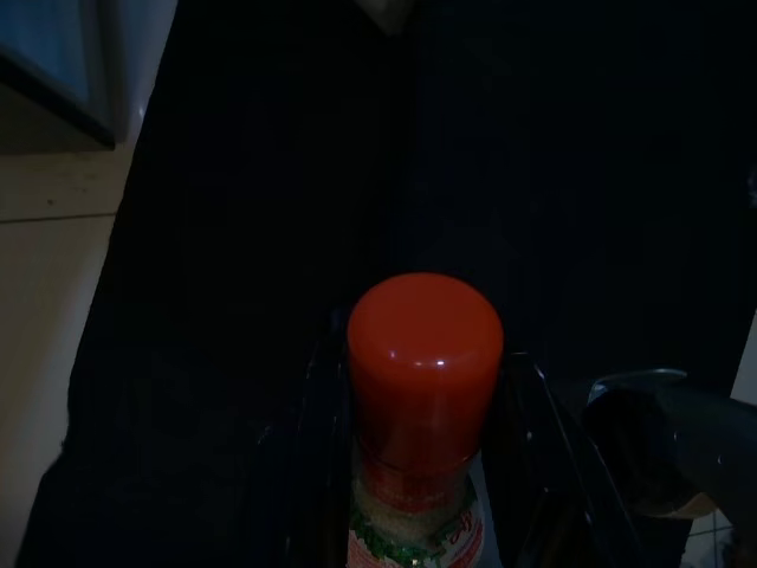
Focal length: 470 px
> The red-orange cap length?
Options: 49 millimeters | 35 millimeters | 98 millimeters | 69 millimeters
35 millimeters
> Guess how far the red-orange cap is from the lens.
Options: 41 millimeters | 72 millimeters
72 millimeters
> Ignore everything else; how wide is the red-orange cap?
23 millimeters.
